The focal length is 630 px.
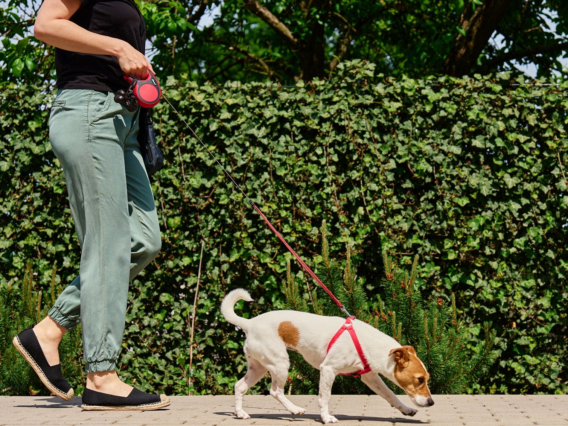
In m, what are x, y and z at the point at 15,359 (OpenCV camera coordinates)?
(-1.96, 1.07, 4.70)

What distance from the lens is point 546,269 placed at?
5.06 metres

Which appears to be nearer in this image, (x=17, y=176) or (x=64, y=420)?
(x=64, y=420)

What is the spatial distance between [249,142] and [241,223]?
26.9 inches

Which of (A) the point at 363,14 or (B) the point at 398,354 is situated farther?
(A) the point at 363,14

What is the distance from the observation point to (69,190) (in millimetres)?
3271

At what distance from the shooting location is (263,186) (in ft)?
17.2

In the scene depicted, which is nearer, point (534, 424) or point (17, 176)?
point (534, 424)

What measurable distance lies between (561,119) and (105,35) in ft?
12.1

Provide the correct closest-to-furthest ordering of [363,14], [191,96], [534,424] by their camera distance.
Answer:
1. [534,424]
2. [191,96]
3. [363,14]

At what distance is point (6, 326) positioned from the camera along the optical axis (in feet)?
16.0

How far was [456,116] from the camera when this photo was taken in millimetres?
5146

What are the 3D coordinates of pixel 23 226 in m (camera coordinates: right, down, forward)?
(-2.21, 0.12, 5.42)

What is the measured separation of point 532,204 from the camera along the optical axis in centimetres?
506

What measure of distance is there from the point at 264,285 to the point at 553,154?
257cm

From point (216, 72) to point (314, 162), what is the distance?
22.3 feet

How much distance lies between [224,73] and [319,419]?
940cm

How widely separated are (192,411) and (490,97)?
134 inches

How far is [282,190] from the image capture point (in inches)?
205

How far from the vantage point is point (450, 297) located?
510cm

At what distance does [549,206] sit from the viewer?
5.06 metres

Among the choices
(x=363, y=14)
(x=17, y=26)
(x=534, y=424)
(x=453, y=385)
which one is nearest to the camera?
(x=534, y=424)

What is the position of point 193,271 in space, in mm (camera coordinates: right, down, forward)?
(-753, 485, 5300)
